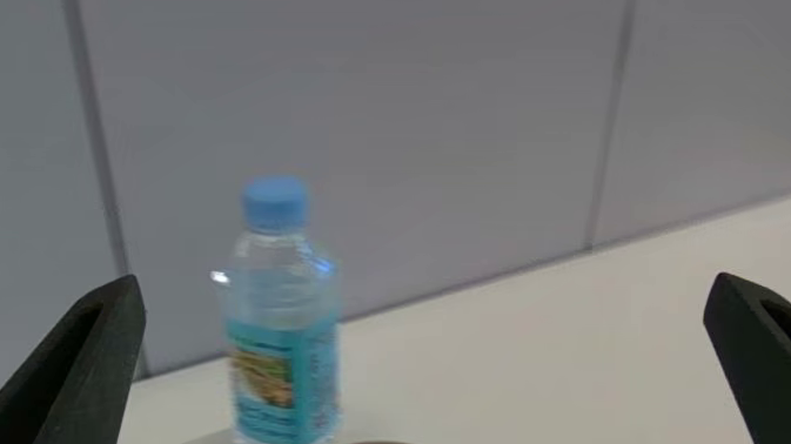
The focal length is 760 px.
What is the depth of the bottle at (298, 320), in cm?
41.7
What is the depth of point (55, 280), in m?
0.473
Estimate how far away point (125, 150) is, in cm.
45.2
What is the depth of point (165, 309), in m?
0.521
